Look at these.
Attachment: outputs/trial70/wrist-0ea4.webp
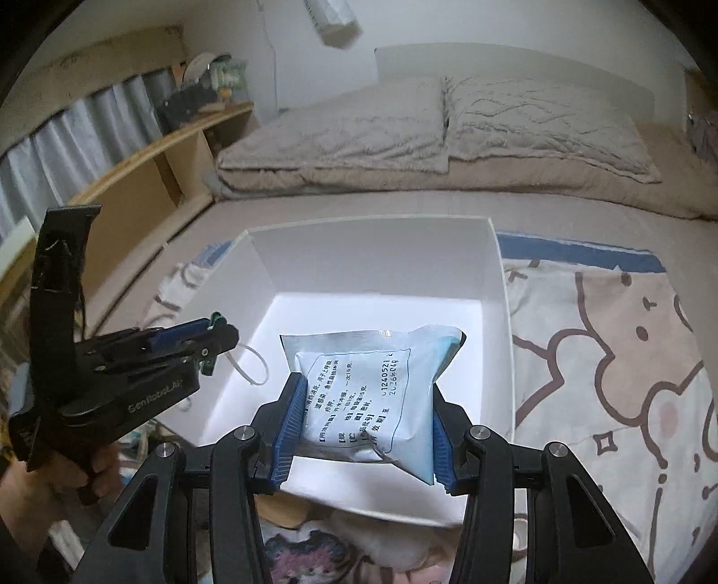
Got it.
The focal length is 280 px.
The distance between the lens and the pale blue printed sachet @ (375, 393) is 10 centimeters.
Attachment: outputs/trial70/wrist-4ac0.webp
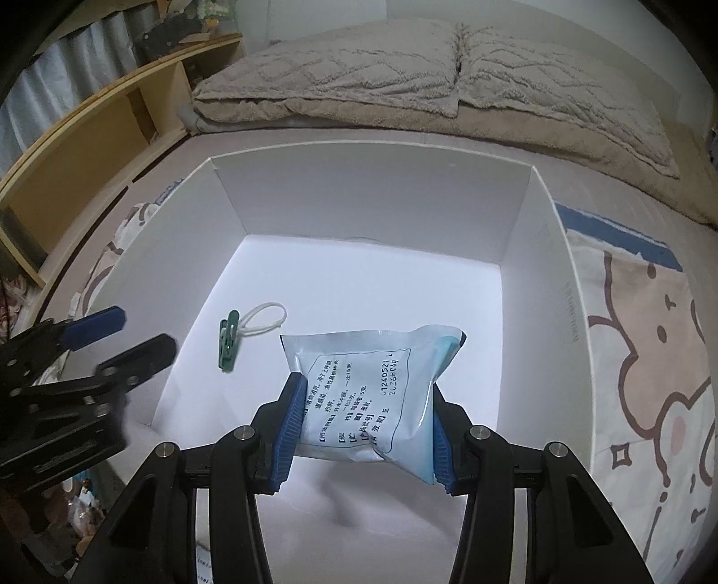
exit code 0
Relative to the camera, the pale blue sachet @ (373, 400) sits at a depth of 10 centimeters.
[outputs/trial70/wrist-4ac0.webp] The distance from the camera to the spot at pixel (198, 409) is 21 centimeters.
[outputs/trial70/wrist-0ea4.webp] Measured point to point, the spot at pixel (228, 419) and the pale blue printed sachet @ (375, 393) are 26 centimeters apart.
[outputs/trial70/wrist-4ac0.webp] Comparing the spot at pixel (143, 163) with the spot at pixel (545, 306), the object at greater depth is the spot at pixel (143, 163).
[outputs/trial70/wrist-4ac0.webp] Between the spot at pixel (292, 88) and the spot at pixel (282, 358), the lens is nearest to the spot at pixel (282, 358).
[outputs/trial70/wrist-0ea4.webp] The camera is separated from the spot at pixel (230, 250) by 32 centimeters.
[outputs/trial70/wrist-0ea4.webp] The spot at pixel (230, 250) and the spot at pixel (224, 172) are 62 centimeters apart.
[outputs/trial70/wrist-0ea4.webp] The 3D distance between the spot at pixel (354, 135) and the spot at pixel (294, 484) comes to 75 centimeters.
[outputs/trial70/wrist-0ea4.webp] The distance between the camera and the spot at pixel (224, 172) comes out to 74 centimeters.
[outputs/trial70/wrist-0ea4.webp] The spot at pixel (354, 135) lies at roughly 63 centimeters from the camera.
